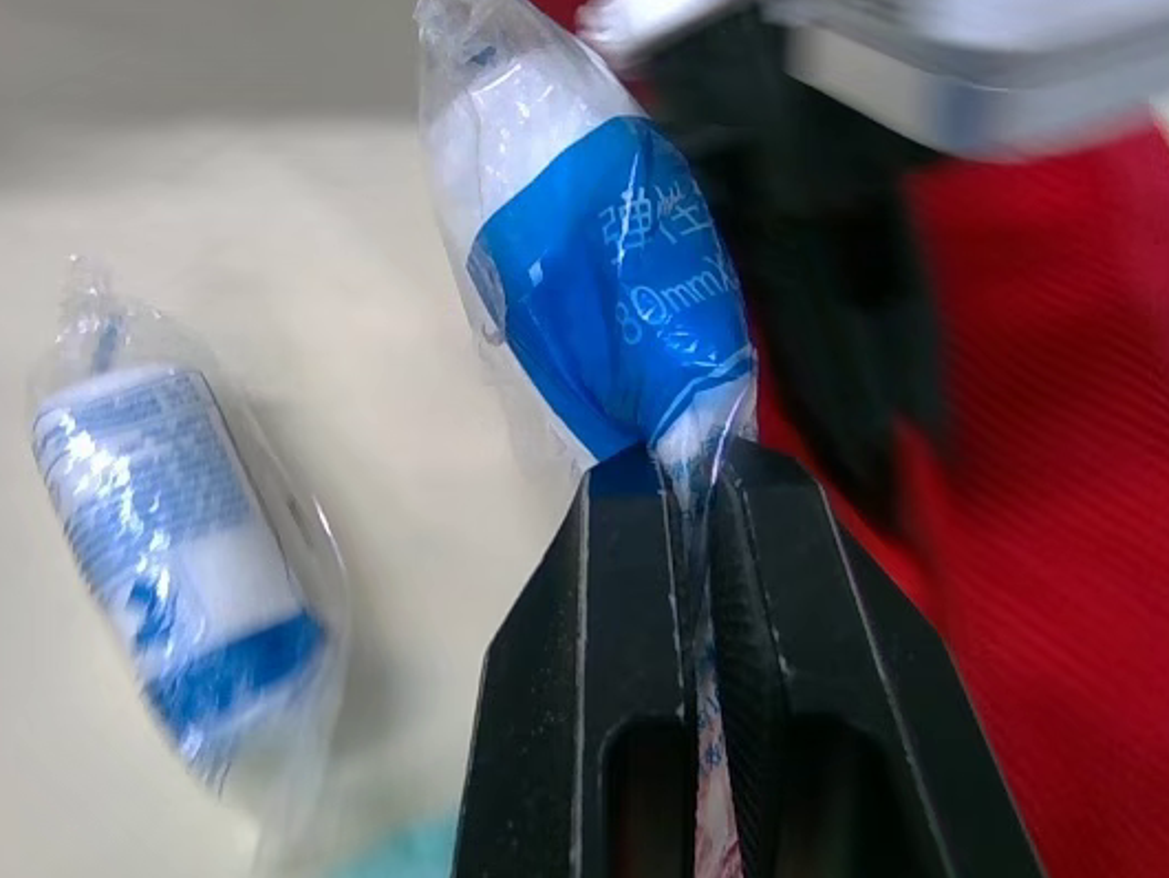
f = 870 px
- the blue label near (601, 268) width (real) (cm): 2.7
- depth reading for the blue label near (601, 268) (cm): 9.6
